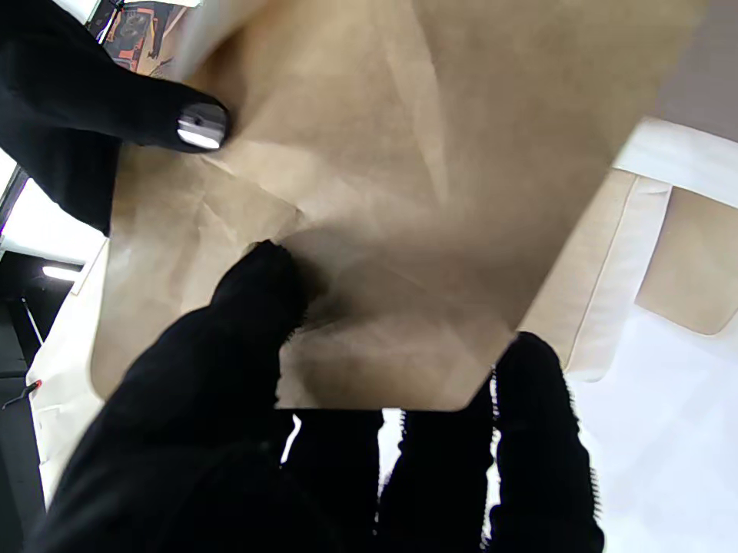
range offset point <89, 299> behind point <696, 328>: 55.8 cm
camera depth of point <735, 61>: 34.1 cm
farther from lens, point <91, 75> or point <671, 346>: point <671, 346>
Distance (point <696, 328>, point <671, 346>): 2.5 cm
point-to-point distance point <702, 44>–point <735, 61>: 2.6 cm
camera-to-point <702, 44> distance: 34.6 cm
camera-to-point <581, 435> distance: 39.6 cm
